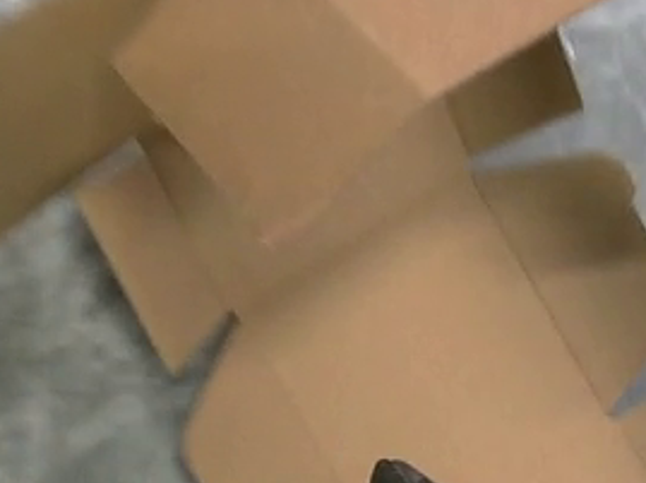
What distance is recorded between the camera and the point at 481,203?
0.344m

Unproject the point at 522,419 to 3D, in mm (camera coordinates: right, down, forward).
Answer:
(67, 61, 328)

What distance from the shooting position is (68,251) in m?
0.271

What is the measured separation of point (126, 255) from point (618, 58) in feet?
0.958

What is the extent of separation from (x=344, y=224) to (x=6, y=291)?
11.0cm

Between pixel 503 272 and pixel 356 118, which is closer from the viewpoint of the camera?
pixel 356 118

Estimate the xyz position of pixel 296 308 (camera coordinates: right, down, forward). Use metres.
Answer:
(-0.009, 0.021, 0.295)

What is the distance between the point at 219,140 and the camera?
183mm

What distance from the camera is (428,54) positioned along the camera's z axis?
0.556 ft

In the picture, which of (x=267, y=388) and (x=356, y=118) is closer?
(x=356, y=118)

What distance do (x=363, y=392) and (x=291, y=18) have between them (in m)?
0.155

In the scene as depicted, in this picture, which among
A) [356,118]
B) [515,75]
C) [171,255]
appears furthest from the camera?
[515,75]

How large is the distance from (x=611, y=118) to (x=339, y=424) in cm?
22.6

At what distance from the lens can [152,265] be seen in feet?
0.879

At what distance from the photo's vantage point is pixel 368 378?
0.301 metres

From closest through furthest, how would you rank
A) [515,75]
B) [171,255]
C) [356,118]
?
[356,118]
[171,255]
[515,75]

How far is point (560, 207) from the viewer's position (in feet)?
1.188

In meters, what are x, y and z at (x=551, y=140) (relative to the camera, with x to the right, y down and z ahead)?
(0.094, -0.041, 0.418)

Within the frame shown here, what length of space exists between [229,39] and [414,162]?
0.507 ft

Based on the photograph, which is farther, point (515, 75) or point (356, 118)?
point (515, 75)

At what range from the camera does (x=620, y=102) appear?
45.7 centimetres

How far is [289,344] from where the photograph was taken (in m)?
0.291
